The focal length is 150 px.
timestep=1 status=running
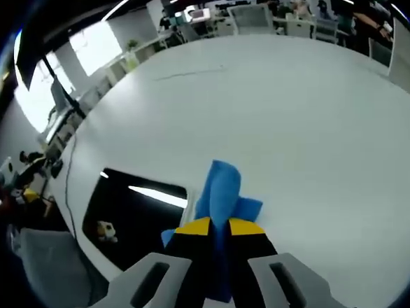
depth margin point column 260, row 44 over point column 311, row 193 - 36.0cm.
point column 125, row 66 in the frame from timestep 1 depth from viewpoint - 331.7cm.
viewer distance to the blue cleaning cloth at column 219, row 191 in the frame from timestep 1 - 11.4cm.
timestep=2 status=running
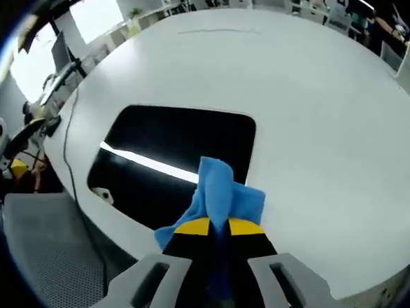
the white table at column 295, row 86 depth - 18.9cm.
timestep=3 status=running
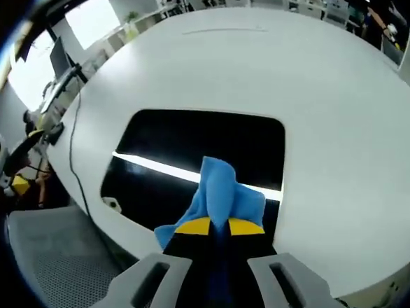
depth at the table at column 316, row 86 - 17.4cm.
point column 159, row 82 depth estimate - 25.5cm.
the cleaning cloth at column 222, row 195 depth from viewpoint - 10.9cm.
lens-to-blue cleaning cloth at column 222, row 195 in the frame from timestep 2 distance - 10.7cm.
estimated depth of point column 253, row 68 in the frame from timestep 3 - 21.7cm.
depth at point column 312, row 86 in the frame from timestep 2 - 18.5cm.
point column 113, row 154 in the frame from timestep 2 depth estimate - 19.0cm.
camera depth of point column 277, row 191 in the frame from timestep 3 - 12.6cm.
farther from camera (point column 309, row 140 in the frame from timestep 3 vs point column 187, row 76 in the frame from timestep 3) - Point column 187, row 76 in the frame from timestep 3.
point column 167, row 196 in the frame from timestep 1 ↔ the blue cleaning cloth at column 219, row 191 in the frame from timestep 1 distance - 10.6cm.
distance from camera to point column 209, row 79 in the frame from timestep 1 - 36.8cm.
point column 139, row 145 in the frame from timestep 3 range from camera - 19.1cm.
